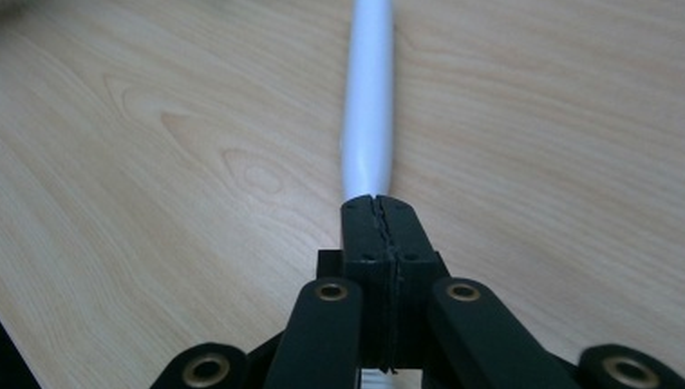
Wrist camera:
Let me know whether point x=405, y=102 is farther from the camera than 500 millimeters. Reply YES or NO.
NO
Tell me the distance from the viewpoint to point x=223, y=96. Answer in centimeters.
Close to 24.1 centimeters.
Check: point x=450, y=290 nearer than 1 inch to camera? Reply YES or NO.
NO
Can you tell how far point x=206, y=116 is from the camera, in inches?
About 9.2 inches from the camera.
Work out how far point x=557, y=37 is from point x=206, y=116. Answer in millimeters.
Estimated: 208 millimeters.
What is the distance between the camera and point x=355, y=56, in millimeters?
Depth: 213 millimeters.
